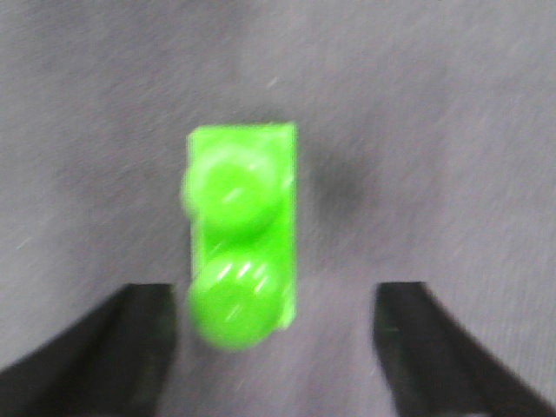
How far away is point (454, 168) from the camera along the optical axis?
158 millimetres

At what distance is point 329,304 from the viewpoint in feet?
0.576

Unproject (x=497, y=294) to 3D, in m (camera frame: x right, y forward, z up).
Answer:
(0.089, 0.169, -0.041)

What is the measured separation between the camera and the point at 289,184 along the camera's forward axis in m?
0.126

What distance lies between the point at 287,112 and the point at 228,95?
2.3cm

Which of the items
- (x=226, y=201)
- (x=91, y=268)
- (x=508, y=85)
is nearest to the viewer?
(x=226, y=201)

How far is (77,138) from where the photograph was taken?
0.161 meters

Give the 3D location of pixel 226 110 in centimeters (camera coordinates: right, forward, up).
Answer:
(-1.6, 15.9, 2.9)

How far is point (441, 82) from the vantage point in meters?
0.152

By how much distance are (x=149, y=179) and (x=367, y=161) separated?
0.083 meters

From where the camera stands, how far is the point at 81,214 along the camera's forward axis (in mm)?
168

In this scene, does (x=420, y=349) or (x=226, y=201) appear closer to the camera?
(x=420, y=349)

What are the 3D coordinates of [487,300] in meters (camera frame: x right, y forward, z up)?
(0.086, 0.170, -0.043)

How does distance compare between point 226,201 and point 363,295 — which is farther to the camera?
point 363,295

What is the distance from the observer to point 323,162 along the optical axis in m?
0.161

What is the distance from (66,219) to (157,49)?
7.5 centimetres

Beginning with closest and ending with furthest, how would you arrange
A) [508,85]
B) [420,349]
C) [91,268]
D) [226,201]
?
[420,349] < [226,201] < [508,85] < [91,268]

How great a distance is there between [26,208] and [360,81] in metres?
0.136

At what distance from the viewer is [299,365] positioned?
181 millimetres

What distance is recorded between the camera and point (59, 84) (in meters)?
0.159

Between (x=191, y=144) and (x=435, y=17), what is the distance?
9.7 centimetres

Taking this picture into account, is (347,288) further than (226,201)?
Yes
